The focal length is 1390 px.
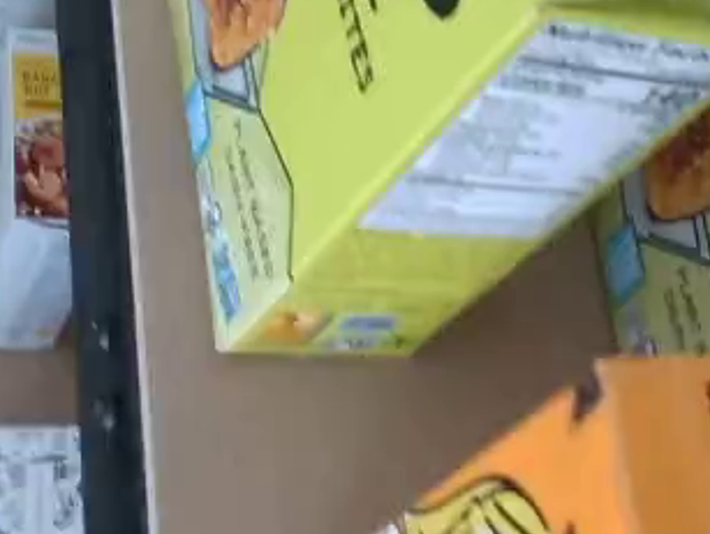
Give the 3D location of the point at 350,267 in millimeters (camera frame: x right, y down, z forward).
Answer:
(-1, 0, 290)

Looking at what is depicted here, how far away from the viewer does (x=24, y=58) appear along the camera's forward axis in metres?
0.858

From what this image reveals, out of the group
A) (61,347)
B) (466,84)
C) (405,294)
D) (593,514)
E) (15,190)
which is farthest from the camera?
(61,347)

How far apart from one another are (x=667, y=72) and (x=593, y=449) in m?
0.077

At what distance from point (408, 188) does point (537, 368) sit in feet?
0.368

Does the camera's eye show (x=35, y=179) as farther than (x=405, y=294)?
Yes

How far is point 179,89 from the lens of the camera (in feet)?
1.166

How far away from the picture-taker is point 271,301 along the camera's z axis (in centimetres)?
30.4

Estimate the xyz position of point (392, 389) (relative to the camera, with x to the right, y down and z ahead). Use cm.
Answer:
(0.9, 3.0, 34.0)

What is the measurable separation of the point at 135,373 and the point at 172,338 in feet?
0.041

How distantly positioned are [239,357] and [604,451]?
16.1 cm

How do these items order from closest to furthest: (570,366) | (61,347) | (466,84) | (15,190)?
(466,84) → (570,366) → (15,190) → (61,347)

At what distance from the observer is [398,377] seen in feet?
1.123

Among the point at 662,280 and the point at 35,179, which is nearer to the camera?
the point at 662,280

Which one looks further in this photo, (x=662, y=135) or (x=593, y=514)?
(x=662, y=135)

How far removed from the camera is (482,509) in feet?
0.706

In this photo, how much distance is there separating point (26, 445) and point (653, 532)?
0.644 m

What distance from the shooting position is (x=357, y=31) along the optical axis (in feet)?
0.859

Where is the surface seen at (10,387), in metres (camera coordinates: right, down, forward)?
(-0.230, 0.080, 0.982)

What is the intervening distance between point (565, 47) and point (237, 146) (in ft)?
0.372

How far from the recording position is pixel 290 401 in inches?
13.01

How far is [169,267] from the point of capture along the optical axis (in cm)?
33.6

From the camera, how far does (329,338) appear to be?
327 mm
